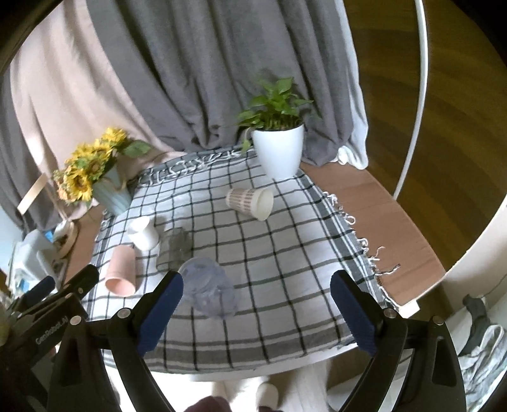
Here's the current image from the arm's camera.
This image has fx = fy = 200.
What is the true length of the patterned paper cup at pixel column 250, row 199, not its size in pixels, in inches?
About 4.2 in.

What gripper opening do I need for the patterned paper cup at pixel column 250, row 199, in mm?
I'd put it at 63 mm.

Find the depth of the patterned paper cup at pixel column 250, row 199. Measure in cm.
Maybe 41.4 cm.

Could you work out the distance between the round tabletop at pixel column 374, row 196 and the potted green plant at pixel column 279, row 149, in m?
About 0.284 m, straight-line.

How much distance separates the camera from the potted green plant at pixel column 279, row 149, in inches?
It's about 18.3 in away.

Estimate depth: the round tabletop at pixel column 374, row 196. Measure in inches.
About 17.9 in from the camera.

